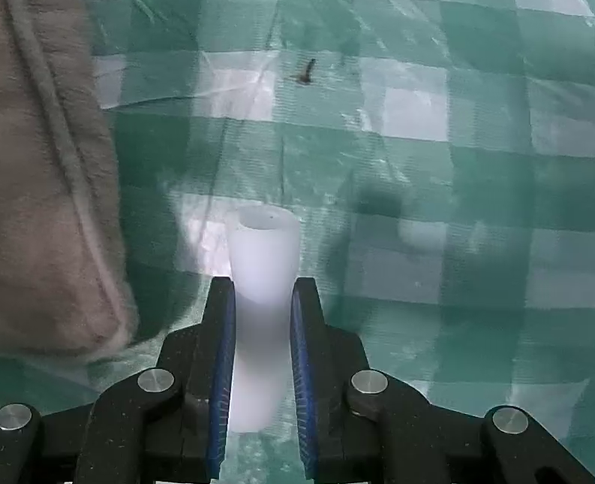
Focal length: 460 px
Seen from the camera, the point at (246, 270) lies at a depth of 113mm.
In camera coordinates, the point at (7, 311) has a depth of 153mm.
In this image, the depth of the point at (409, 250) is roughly 164mm.
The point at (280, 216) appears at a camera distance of 116mm.
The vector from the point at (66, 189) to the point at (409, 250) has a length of 125mm.
